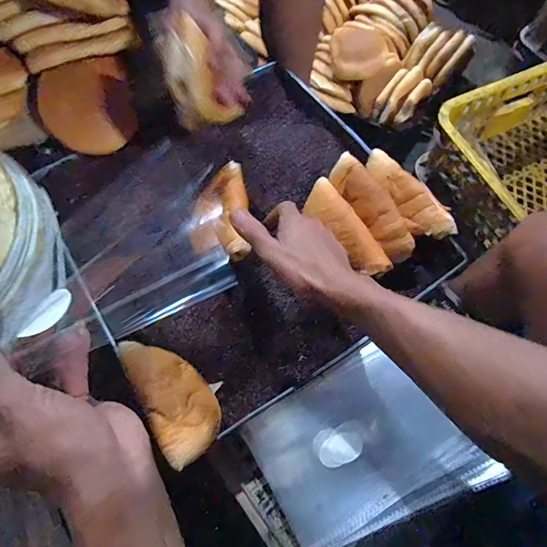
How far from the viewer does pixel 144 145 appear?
569 millimetres

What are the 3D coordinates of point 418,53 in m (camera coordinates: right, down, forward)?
(0.341, -0.518, 0.926)

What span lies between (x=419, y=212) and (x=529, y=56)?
77.9 centimetres

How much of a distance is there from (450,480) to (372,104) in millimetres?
768

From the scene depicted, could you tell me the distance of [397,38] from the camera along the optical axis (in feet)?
3.10

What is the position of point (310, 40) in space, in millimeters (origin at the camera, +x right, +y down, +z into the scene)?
(66, -421, 712)

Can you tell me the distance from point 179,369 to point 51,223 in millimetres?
245

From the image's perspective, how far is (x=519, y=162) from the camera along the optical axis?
2.496ft

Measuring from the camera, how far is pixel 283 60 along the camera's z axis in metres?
0.73

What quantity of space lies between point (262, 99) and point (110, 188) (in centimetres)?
27.3

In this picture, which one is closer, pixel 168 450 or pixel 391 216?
pixel 168 450

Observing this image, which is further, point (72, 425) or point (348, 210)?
point (348, 210)

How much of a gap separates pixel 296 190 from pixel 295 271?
0.24 meters

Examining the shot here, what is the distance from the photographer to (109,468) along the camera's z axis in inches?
8.41

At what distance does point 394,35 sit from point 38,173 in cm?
85.4

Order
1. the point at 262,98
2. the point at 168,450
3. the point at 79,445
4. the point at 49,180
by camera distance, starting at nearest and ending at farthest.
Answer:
the point at 79,445, the point at 168,450, the point at 49,180, the point at 262,98

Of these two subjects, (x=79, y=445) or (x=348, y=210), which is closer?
(x=79, y=445)

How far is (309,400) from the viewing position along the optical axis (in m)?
0.46

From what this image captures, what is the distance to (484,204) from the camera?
24.41 inches

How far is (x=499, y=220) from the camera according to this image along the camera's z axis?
608mm

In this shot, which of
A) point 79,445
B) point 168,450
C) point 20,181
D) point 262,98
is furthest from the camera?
point 262,98

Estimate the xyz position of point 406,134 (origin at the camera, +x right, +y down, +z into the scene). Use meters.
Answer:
(0.305, -0.318, 0.902)

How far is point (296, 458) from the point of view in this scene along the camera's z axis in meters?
0.44
